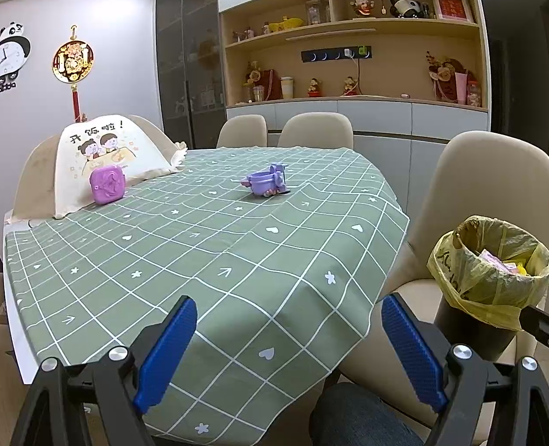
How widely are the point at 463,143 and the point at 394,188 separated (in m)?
0.795

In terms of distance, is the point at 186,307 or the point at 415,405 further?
the point at 415,405

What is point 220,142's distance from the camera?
64.00 inches

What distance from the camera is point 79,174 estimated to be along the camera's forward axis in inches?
21.86

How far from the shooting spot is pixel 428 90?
49.05 inches

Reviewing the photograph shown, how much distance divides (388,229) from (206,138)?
75.81 inches

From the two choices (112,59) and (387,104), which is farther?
(112,59)

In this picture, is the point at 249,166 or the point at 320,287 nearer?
the point at 320,287

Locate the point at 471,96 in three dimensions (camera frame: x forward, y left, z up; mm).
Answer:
(1003, -1021, 679)

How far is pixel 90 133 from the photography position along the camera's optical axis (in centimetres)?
59.9

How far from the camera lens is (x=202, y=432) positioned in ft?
0.589

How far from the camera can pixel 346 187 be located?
47.1 cm

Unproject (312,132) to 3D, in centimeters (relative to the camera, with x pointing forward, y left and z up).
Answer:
(122.3, -17.7, 43.6)

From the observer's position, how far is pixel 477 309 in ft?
1.003

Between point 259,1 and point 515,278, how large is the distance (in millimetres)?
1957

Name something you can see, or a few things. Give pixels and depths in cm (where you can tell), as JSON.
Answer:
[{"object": "lilac plastic toy", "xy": [268, 181], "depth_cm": 43.8}, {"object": "green checked tablecloth", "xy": [212, 252], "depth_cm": 29.7}, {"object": "white printed mesh food cover", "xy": [112, 153]}, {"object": "purple square toy case", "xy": [107, 184], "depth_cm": 51.7}]

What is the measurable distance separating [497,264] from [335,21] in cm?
147.5

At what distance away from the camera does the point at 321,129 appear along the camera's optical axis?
1195 mm
